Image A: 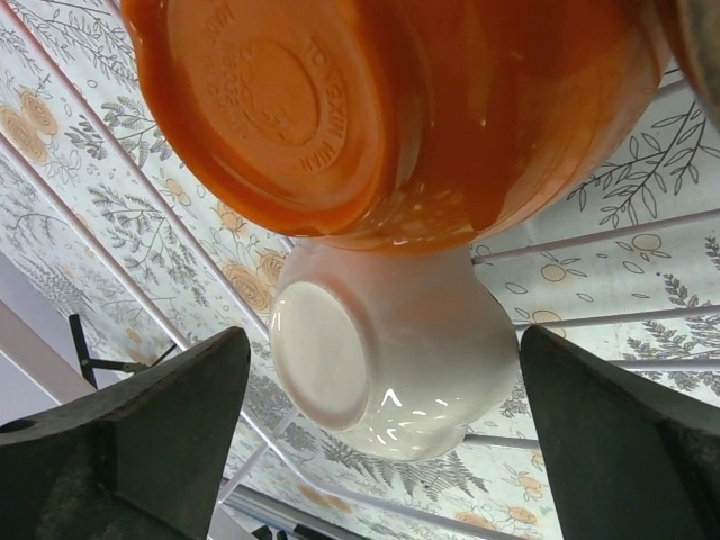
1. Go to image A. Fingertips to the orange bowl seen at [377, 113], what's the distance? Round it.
Approx. 4 inches
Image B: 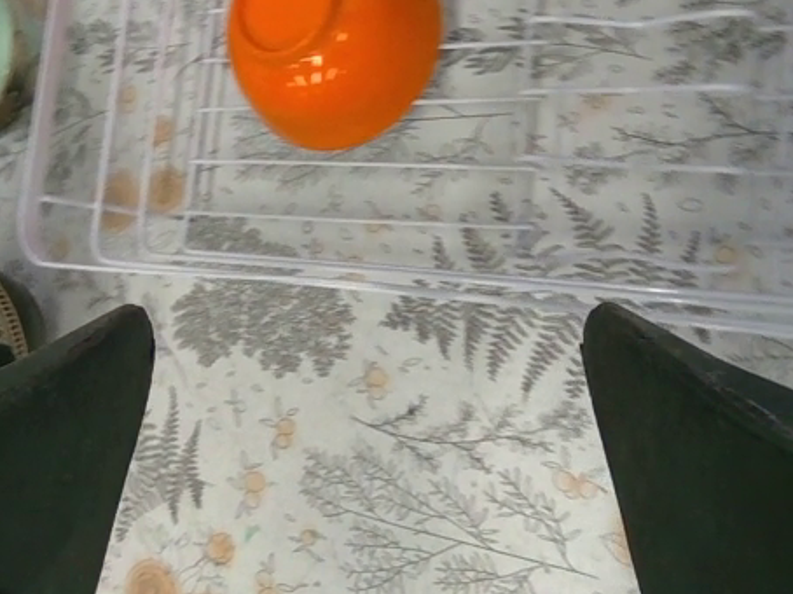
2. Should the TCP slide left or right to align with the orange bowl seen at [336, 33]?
Left
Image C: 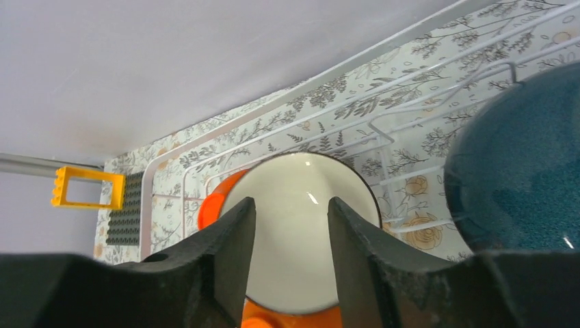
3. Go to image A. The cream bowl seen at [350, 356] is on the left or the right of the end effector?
Left
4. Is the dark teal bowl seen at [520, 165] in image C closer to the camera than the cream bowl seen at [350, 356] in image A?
Yes
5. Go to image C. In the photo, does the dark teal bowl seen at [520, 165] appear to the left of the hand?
No
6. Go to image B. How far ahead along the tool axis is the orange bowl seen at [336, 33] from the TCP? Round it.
Approx. 8 inches
